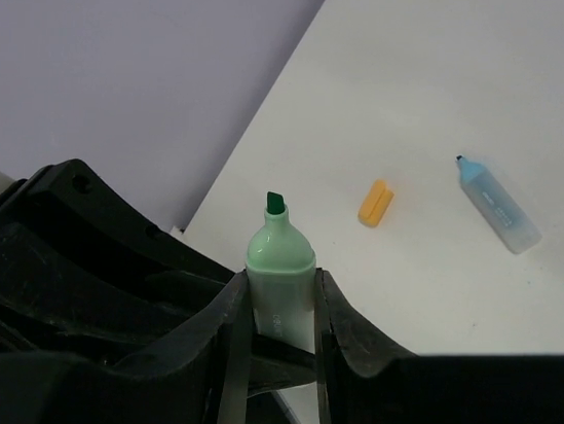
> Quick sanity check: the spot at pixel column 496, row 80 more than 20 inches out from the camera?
no
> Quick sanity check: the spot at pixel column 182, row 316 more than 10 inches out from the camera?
no
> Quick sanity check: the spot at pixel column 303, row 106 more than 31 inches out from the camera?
no
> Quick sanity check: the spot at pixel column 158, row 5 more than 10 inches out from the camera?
yes
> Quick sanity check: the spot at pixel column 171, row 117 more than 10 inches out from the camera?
yes
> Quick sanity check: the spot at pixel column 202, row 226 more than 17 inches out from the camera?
yes
